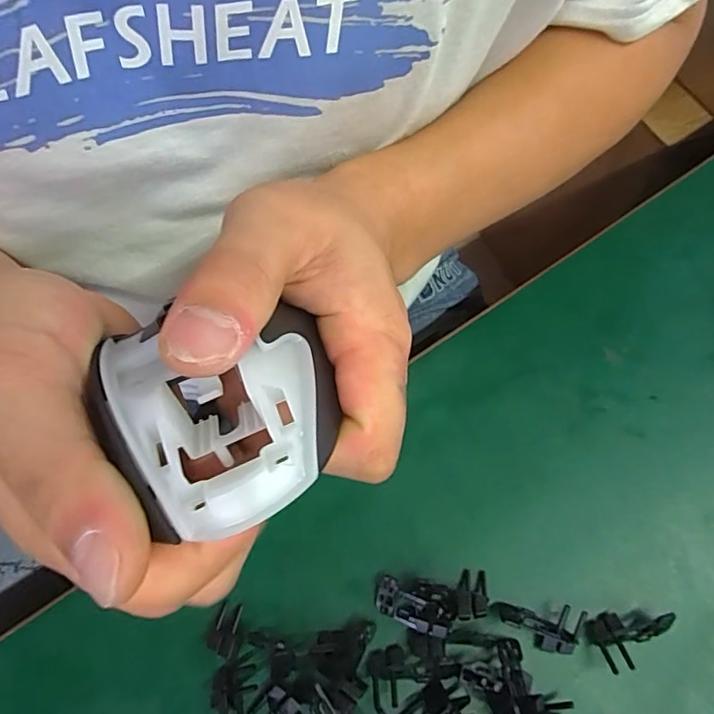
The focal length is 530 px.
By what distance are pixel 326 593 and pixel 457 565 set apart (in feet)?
0.25

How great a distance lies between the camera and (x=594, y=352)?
0.36 metres

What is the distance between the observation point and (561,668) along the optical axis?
11.23 inches

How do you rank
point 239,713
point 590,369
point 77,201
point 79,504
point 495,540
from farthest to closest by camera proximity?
1. point 590,369
2. point 495,540
3. point 239,713
4. point 77,201
5. point 79,504

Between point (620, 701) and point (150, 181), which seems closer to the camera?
point (150, 181)

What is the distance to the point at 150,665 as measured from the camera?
28.3 cm

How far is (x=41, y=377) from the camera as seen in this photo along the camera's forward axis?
0.15 meters

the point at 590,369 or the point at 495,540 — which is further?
the point at 590,369

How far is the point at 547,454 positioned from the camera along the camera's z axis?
32.9 centimetres

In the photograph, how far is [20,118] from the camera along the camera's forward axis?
19.3 cm

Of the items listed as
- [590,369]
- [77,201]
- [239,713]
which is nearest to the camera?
[77,201]

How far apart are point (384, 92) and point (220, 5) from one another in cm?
7.0

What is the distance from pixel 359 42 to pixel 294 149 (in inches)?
2.12

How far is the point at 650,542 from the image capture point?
30.8 cm

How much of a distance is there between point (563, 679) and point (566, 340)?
0.662 ft

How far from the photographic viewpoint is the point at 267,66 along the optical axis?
0.20 metres

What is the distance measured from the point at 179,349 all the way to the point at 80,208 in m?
0.14

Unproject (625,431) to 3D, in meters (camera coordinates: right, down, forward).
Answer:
(0.169, 0.047, 0.336)

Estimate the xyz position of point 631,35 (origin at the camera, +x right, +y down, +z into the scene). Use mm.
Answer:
(138, -161, 268)

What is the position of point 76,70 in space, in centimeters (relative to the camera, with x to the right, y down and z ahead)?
(-10.0, -10.3, 19.1)

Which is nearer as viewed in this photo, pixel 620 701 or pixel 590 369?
pixel 620 701

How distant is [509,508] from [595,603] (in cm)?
6.6

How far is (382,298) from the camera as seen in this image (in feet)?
0.56
